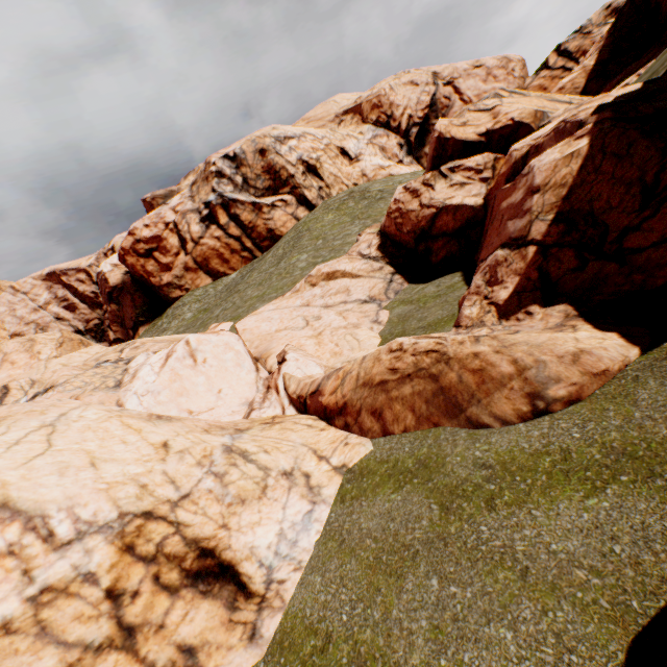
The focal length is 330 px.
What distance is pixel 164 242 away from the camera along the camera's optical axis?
4303 cm

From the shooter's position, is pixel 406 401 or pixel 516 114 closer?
pixel 406 401

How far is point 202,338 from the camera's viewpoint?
1146cm

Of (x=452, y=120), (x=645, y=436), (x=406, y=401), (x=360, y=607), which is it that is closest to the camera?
(x=645, y=436)

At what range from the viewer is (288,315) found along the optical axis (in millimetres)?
16062

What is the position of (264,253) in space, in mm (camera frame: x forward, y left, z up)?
(41750, 8676, 9981)

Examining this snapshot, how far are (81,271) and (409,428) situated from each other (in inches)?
2780

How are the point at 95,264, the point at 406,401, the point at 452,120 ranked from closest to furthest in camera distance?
the point at 406,401
the point at 452,120
the point at 95,264

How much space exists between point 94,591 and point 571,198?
12304 millimetres

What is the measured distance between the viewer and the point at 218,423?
30.5 feet

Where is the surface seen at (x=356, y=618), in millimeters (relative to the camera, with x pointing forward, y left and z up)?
(4645, -327, -3970)

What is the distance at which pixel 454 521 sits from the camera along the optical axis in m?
4.96

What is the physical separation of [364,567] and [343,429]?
3.57 meters

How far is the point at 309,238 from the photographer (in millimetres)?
31672

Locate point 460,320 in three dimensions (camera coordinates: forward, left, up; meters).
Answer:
(9.80, -3.72, 0.38)

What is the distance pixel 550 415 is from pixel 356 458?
401 centimetres

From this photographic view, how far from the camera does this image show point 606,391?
5266 mm

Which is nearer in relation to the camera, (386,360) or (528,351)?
(528,351)

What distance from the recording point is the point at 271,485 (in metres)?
6.94

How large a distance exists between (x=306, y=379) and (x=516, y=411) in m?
6.22

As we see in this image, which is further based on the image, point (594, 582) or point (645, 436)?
point (645, 436)

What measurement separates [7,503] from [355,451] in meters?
5.99

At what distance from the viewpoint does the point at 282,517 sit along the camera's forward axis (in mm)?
6473
